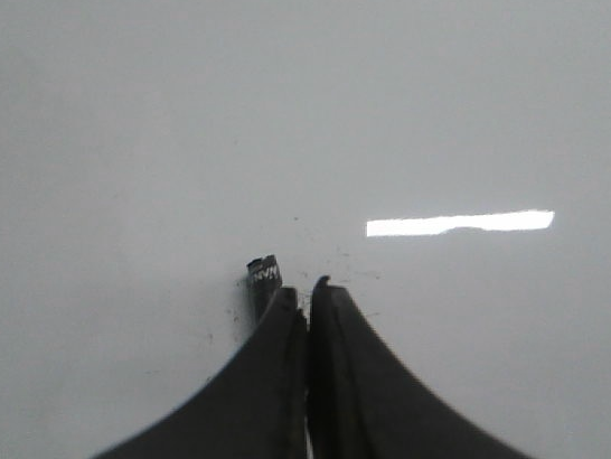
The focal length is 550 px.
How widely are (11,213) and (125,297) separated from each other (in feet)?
0.33

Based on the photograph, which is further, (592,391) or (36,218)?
(36,218)

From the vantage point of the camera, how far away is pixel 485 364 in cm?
36.8

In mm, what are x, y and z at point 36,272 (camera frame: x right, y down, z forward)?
(-186, 29, 387)

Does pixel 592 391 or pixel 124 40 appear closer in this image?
pixel 592 391

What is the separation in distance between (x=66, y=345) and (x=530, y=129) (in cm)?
35.1

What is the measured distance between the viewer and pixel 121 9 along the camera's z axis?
39.8 cm

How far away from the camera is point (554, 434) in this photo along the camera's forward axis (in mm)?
363

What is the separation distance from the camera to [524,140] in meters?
0.38

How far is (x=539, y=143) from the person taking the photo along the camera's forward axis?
0.38m

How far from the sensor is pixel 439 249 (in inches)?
14.72

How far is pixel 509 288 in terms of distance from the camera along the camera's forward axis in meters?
0.37

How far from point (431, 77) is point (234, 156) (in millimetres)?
150

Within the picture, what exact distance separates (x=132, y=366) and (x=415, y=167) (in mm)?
236

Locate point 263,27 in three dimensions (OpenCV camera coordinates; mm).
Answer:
(-30, -146, 392)

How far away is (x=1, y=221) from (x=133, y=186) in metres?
0.10

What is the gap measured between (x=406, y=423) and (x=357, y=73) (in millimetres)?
344

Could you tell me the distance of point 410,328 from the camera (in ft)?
1.22

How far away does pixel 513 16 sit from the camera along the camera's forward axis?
38.3cm

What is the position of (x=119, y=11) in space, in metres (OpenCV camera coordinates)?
(-0.136, -0.159, 0.398)

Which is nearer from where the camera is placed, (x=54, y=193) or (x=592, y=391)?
(x=592, y=391)
